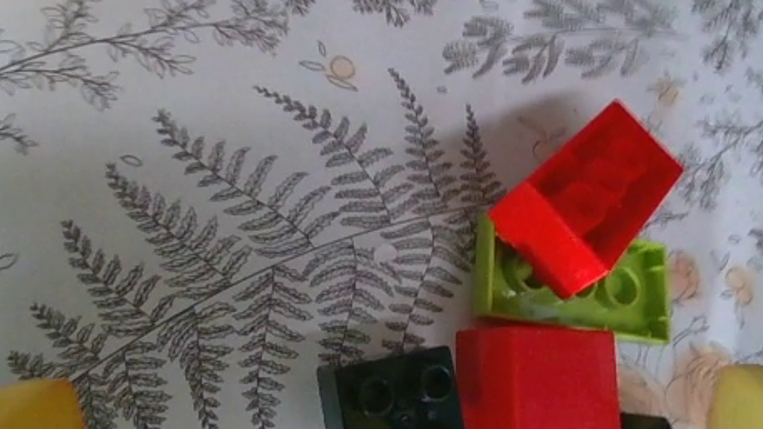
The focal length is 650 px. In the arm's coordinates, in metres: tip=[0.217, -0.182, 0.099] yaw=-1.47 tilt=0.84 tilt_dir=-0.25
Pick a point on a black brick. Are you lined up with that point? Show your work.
Black brick: pixel (393, 421)
Spot straight below the gripper: (274, 397)
Gap right in the image ≈ 0.026 m
Gap up in the image ≈ -0.006 m
Image right, in the arm's axes = (cos(yaw), sin(yaw)) = (cos(-1.47), sin(-1.47)) = (0.101, -0.995)
Image up, in the arm's axes = (-sin(yaw), cos(yaw)) = (0.995, 0.101)
Move = gap right × image right + gap up × image up = 0.026 × (0.101, -0.995) + (-0.006) × (0.995, 0.101) = (-0.003, -0.026) m
New position = tip + move = (0.217, -0.182) + (-0.003, -0.026) = (0.214, -0.208) m
Length of the move = √((-0.003)² + (-0.026)²) = 0.026 m
Lined up (within 0.02 m)? 0.026 ≥ 0.02, so no
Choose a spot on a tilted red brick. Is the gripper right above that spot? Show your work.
Tilted red brick: pixel (588, 192)
Spot straight below the gripper: (274, 397)
Gap right in the image ≈ 0.079 m
Gap up in the image ≈ 0.052 m
Image right, in the arm's axes = (cos(yaw), sin(yaw)) = (cos(-1.47), sin(-1.47)) = (0.101, -0.995)
Image up, in the arm's axes = (-sin(yaw), cos(yaw)) = (0.995, 0.101)
Move = gap right × image right + gap up × image up = 0.079 × (0.101, -0.995) + 0.052 × (0.995, 0.101) = (0.060, -0.073) m
New position = tip + move = (0.217, -0.182) + (0.060, -0.073) = (0.277, -0.255) m
Length of the move = √(0.060² + (-0.073)²) = 0.094 m
Lined up (within 0.02 m)? 0.094 ≥ 0.02, so no
